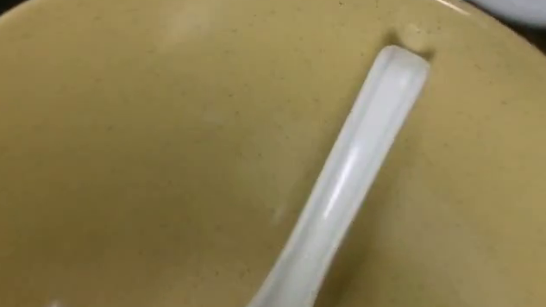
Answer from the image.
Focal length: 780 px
Question: Compare the depth of the spot at column 180, row 250 and the spot at column 492, row 42; which is closer to the camera?
Answer: Should be the spot at column 492, row 42.

Question: The spot at column 78, row 73: less than 20 inches from camera?
Answer: Yes

Question: Estimate depth: the spot at column 277, row 234.
Answer: Estimated at 11 inches.

Question: Tell me the distance between the spot at column 228, row 82 and the spot at column 372, row 81.
Answer: 2 inches or so.

Question: camera to the spot at column 228, row 82 distance pls
Answer: Roughly 10 inches from the viewpoint.

Question: Give me the range from the camera to the spot at column 372, row 81.
Answer: Close to 10 inches.

Question: What's the depth of the spot at column 189, row 55 in this frame?
Answer: Roughly 9 inches.

Question: Based on this photo, what's the distance between the spot at column 78, row 73 and the spot at column 180, row 250?
Answer: Looks like 3 inches.

